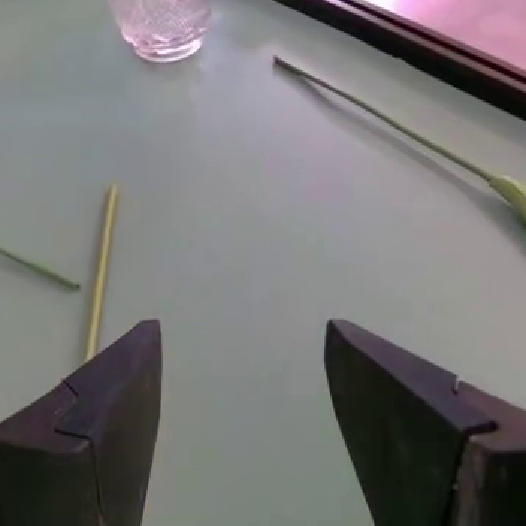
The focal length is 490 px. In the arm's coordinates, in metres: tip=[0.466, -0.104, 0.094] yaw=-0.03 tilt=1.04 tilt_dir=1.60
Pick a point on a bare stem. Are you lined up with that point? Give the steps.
Bare stem: pixel (100, 272)
Going straight down, the gripper lands at: (263, 464)
Error right in the picture ≈ -0.075 m
Error up in the picture ≈ 0.092 m
Picture right, in the arm's axes = (cos(yaw), sin(yaw)) = (cos(-0.03), sin(-0.03)) = (1.000, -0.030)
Picture up, in the arm's axes = (-sin(yaw), cos(yaw)) = (0.030, 1.000)
Move = error right × picture right + error up × picture up = -0.075 × (1.000, -0.030) + 0.092 × (0.030, 1.000) = (-0.072, 0.094) m
Target = tip + move = (0.466, -0.104) + (-0.072, 0.094) = (0.394, -0.010) m
Distance to move = √((-0.072)² + 0.094²) = 0.118 m
Lined up (within 0.02 m)? 0.118 ≥ 0.02, so no
